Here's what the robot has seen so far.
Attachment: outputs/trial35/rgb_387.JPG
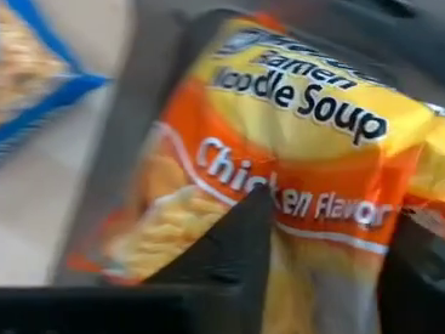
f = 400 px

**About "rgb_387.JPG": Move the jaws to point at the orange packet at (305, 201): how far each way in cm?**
left by 0.4 centimeters and up by 1.2 centimeters

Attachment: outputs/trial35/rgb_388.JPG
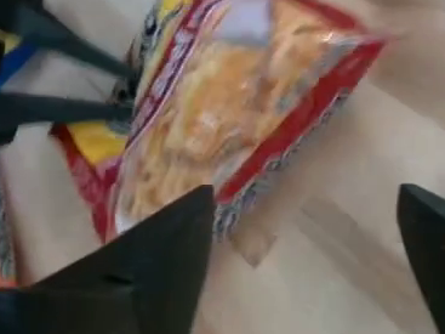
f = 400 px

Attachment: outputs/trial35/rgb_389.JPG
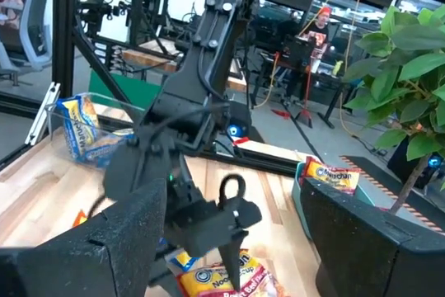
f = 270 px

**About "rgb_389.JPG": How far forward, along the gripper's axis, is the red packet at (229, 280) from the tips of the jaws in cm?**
approx. 16.8 centimeters

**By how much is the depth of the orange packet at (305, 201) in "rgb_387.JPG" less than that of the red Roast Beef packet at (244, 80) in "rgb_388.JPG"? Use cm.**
4.2 centimeters

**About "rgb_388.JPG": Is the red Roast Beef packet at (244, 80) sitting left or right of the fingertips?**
left

